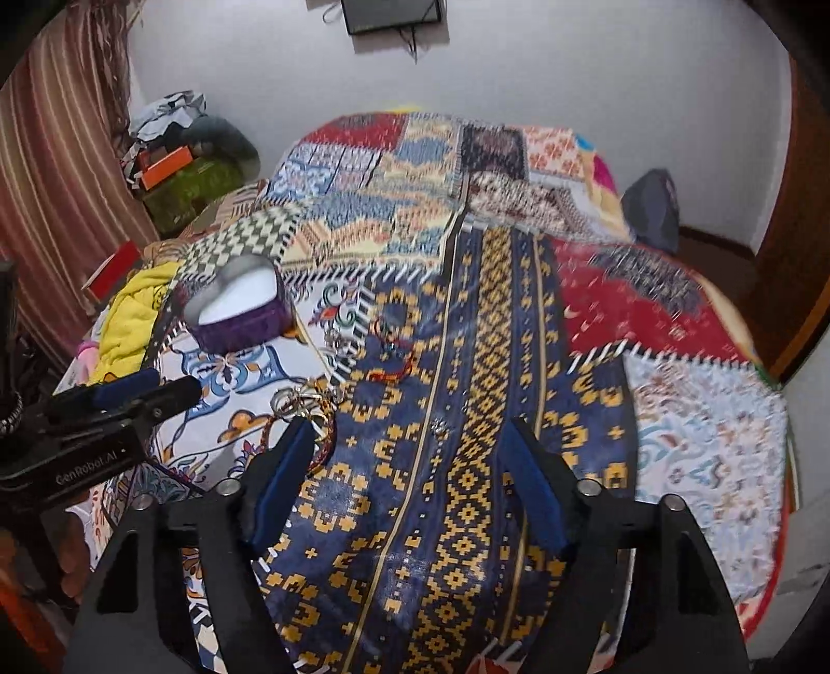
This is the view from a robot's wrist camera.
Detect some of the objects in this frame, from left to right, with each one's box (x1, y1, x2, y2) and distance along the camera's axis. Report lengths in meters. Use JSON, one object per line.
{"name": "patchwork bedspread", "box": [92, 113, 786, 674], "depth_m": 0.247}
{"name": "orange box", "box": [141, 146, 193, 190], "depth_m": 1.064}
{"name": "purple heart-shaped box", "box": [182, 254, 294, 354], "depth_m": 0.234}
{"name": "beaded bracelet", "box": [367, 318, 414, 384], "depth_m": 0.236}
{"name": "gray bag", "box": [621, 169, 680, 255], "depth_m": 0.976}

